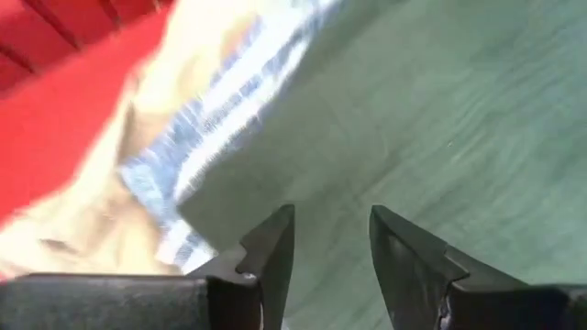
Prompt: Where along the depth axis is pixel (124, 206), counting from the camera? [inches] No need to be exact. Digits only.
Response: 6

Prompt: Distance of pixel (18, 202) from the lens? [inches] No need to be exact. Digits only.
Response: 8

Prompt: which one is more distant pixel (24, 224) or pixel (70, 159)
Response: pixel (70, 159)

